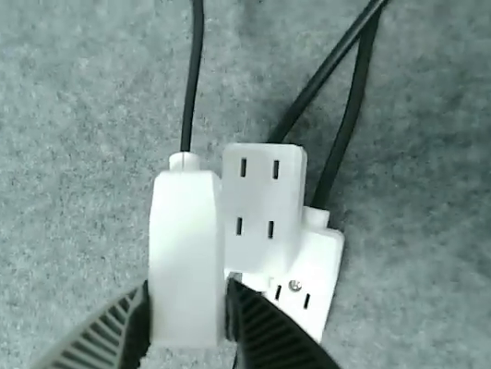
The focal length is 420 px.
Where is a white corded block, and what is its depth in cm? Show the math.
Pixel: (185, 250)
Endpoints: (149, 250), (222, 250)
Size in pixels = 222 - 149 = 73 px
True size: about 2.2 cm
Depth = focal length * true size / size in pixels = 420 * 2.2 / 73 = 12.7 cm
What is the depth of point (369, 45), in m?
0.175
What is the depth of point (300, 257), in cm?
17.9
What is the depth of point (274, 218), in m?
0.173
